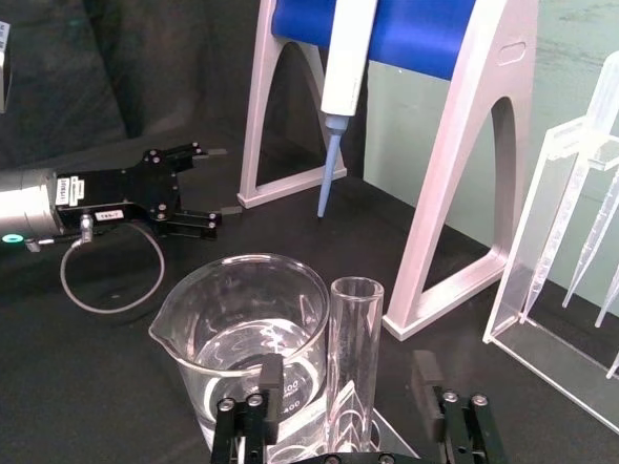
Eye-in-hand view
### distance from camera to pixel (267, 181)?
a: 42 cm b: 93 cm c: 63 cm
c: 63 cm

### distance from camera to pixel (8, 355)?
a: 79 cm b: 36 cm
b: 36 cm

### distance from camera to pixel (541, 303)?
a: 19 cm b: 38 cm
b: 38 cm

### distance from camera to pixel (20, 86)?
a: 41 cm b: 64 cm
b: 64 cm

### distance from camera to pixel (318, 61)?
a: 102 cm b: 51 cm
b: 51 cm

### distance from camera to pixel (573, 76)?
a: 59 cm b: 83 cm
a: 59 cm

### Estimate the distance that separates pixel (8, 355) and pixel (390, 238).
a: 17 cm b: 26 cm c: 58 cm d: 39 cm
d: 39 cm

